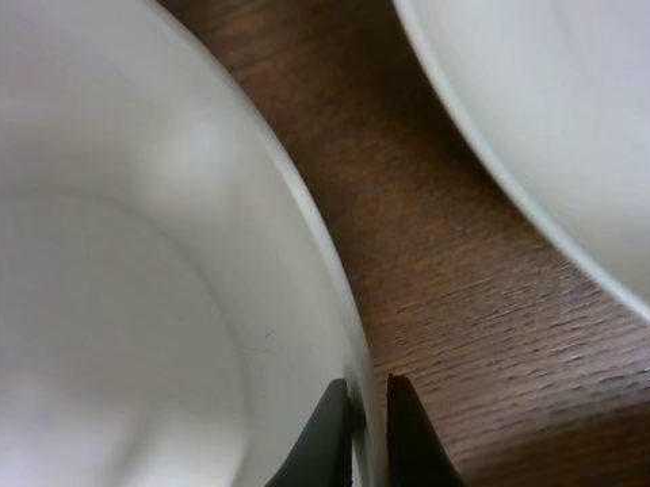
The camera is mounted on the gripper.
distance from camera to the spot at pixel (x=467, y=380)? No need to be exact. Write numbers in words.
Four inches.
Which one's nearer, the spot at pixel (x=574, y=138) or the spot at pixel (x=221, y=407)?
The spot at pixel (x=574, y=138).
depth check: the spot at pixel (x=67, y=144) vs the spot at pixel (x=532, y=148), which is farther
The spot at pixel (x=67, y=144).
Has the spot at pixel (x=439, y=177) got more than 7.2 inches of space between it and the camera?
No.
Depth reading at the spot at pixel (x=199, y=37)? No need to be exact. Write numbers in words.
Five inches.
